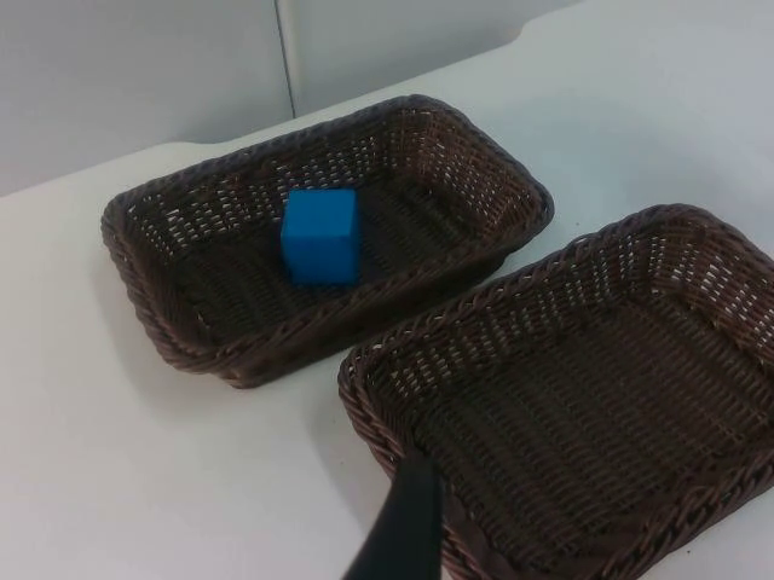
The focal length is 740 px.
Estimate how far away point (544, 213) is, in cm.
52.5
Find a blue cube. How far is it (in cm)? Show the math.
Pixel: (321, 232)
Edge pixels: (319, 190), (319, 283)
Size in pixels = 283 - 190 = 93 px
Real size ≈ 6.8 cm
Distance = focal length * real size / size in pixels = 740 * 6.8 / 93 = 54.1 cm
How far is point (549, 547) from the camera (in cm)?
41.8
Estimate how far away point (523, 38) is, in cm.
82.8
